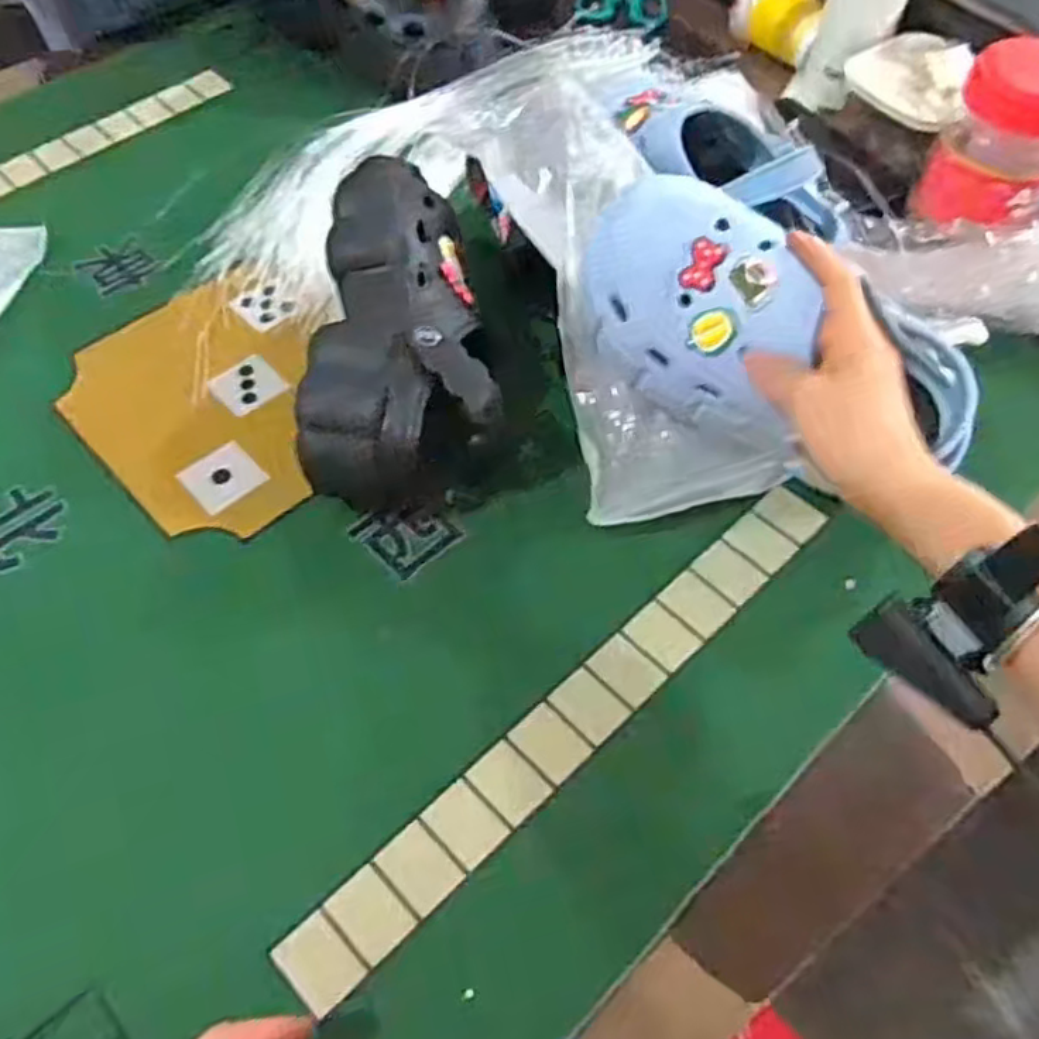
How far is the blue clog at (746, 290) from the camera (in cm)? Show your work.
Edge pixels: (592, 228), (958, 468)
Physical size ~ 24.6 cm
Size in pixels = sqrt((958 - 592)**2 + (468 - 228)**2) = 438 px
Focal length ~ 870 px
Depth = focal length * physical size / size in pixels = 870 * 24.6 / 438 = 48.9 cm
